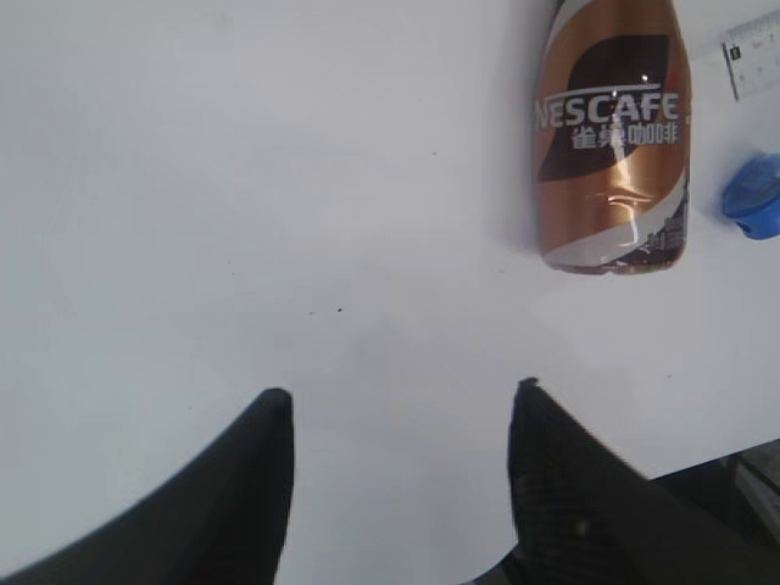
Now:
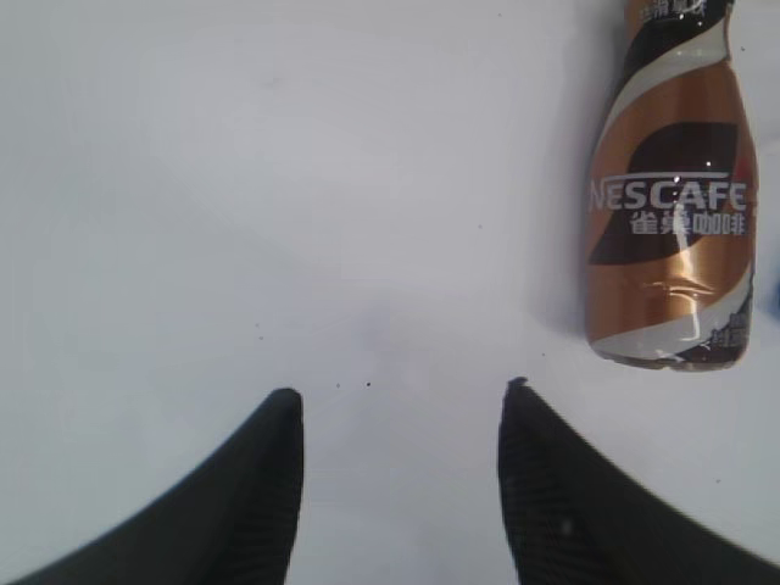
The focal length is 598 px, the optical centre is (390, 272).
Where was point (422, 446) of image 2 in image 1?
[393, 364]
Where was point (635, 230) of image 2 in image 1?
[576, 146]
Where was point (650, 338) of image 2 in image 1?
[594, 246]
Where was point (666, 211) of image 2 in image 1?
[603, 125]
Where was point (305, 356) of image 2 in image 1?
[276, 289]
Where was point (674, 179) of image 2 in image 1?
[612, 93]
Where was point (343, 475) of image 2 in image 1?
[322, 396]
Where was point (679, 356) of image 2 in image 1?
[621, 261]
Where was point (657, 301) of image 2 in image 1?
[599, 211]
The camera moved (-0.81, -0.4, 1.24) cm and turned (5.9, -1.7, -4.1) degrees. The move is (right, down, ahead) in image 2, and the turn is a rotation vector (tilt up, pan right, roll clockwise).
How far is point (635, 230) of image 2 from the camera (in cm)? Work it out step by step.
Match in image 1: (576, 146)
Lens distortion: small
Corrected for the turn = (576, 146) rotated by (-5.9, 1.7, 4.1) degrees = (599, 222)
Disparity in x = 599 - 635 = -36 px
Pixels from centre = 599 - 390 = 209 px
Depth = (focal length · move right - pixels from centre · move ahead) / disparity = (598 · (-0.81) - 209 · 1.24) / (-36) = (-484.38 - 259.16) / (-36) = -743.54 / (-36) = 20.7 cm
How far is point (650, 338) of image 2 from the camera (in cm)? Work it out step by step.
Match in image 1: (594, 246)
Lens distortion: small
Corrected for the turn = (594, 246) rotated by (-5.9, 1.7, 4.1) degrees = (614, 323)
Disparity in x = 614 - 650 = -36 px
Pixels from centre = 614 - 390 = 224 px
Depth = (focal length · move right - pixels from centre · move ahead) / disparity = (598 · (-0.81) - 224 · 1.24) / (-36) = (-484.38 - 277.76) / (-36) = -762.14 / (-36) = 21.2 cm
